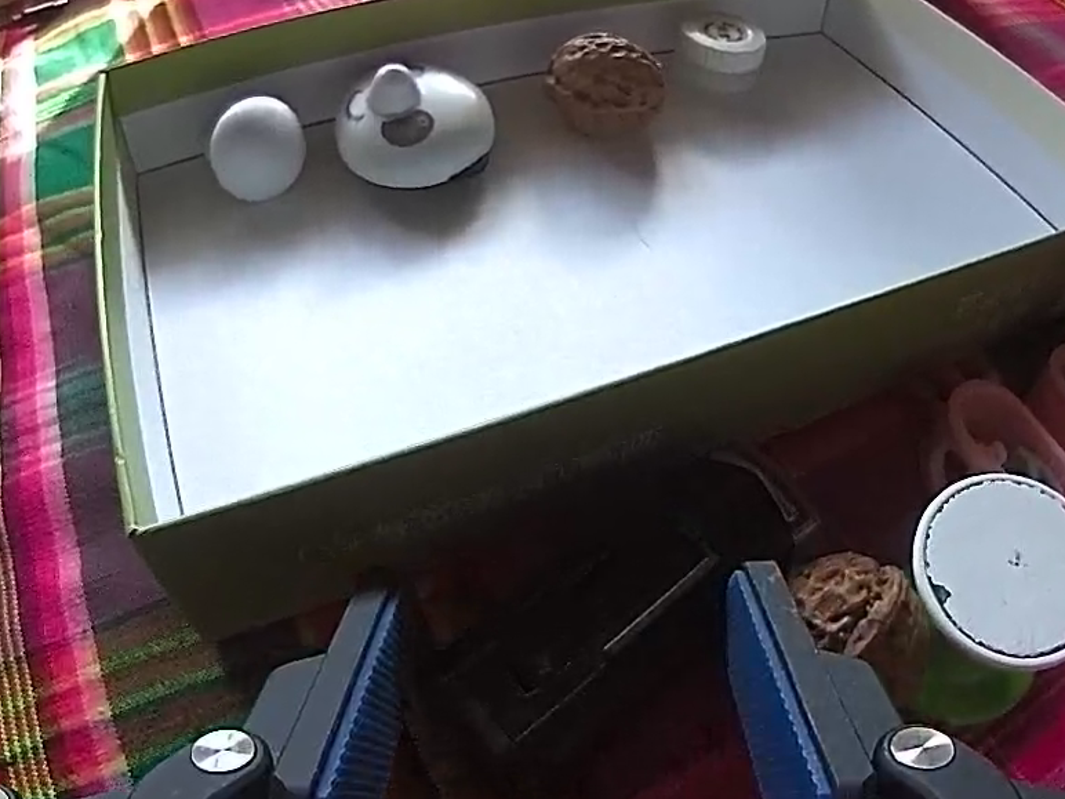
Which side edge, left or right, would the white knobbed lid near 1004,567 leave the frame through if it took the longest horizontal path out?
Left
A card covers exactly one half of the image, left or right. Which half must it be if the part of the box near 338,369 is hidden?
Left
Numbering them 1 and 2 from the left in this photo, which gets number 1, the white knobbed lid near 1004,567 or the walnut near 607,82?
The walnut
If y increases upward from the bottom of the image, is the y of the white knobbed lid near 1004,567 minus the y of the walnut near 607,82 negative or positive?
Negative
